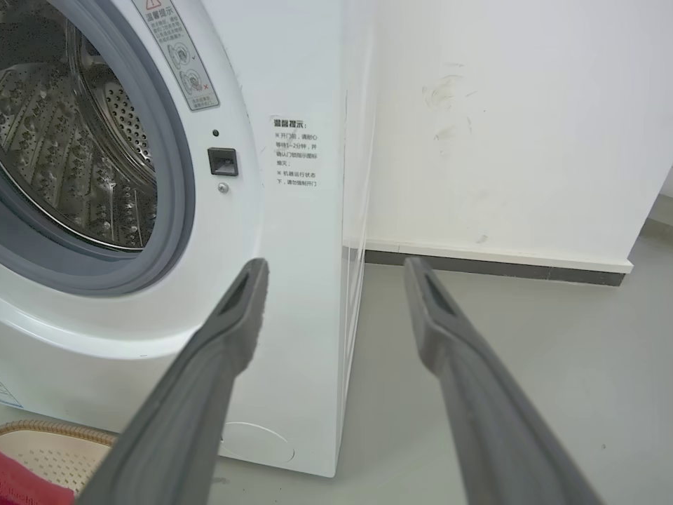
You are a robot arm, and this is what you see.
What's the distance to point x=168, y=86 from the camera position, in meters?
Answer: Around 0.248 meters.
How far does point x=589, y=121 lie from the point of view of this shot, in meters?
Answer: Around 0.711 meters.
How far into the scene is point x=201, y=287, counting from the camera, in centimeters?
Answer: Around 35.3 centimeters.
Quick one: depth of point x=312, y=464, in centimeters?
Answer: Around 48.5 centimeters.
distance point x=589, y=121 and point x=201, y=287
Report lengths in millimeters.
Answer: Around 818 millimeters.
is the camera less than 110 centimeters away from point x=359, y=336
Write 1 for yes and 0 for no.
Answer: 1
